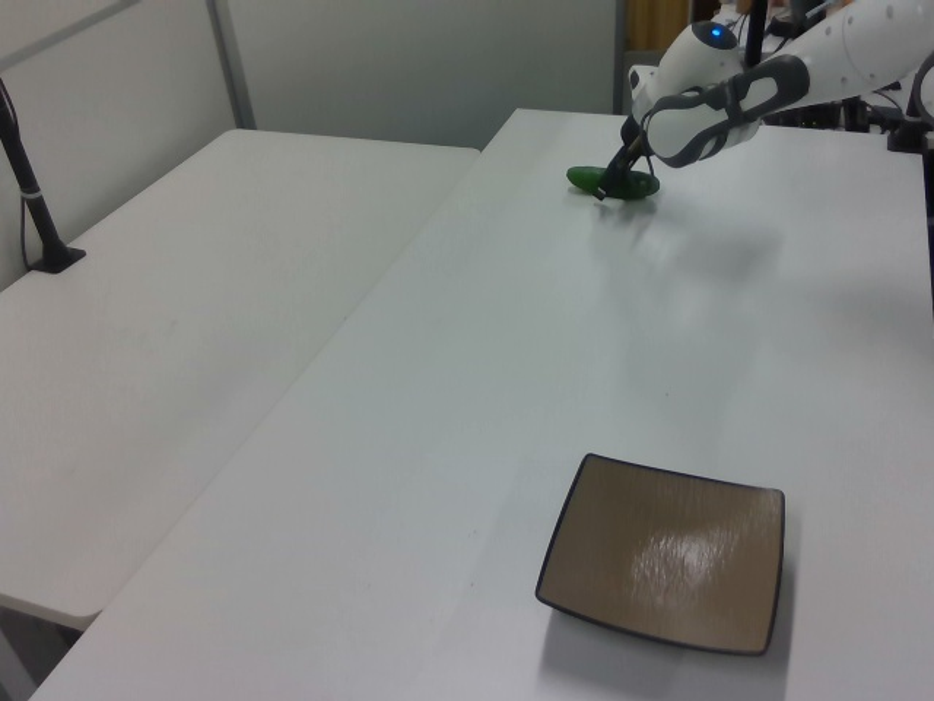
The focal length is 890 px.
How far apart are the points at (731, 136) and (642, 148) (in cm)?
18.9
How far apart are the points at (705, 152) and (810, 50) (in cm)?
21.1
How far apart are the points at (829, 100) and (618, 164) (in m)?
0.390
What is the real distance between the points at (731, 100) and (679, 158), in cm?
12.0
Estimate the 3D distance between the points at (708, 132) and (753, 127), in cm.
13.3
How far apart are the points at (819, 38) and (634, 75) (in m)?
0.378
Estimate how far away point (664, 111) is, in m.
1.255
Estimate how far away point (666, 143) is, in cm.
126.2
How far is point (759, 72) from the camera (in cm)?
113.8
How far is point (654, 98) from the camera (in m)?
1.364
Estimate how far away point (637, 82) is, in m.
1.420
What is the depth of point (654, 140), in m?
1.277
